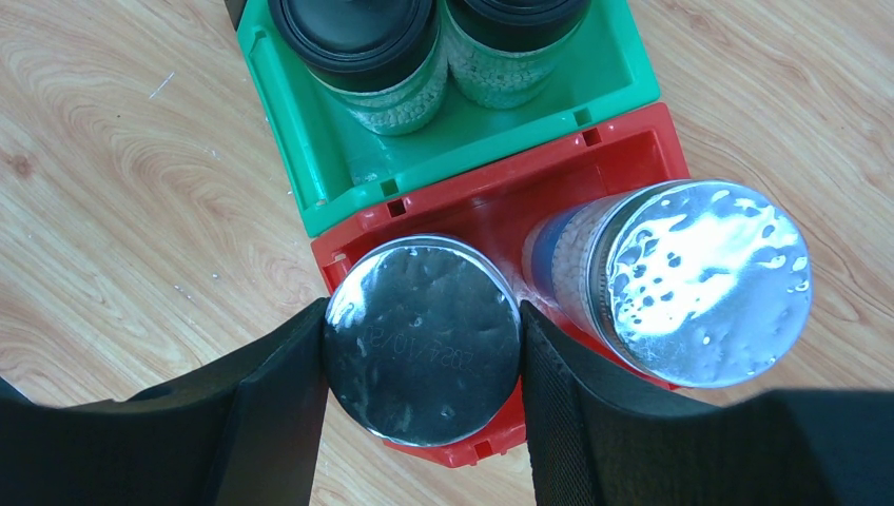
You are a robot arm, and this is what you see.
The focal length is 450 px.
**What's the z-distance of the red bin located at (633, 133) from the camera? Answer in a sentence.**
The depth is 7.6 in.

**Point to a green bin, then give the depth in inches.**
(316, 158), 9.3 in

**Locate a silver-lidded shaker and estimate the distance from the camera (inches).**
(422, 337), 4.7 in

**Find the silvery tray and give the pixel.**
There isn't a silvery tray in this view.

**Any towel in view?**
no

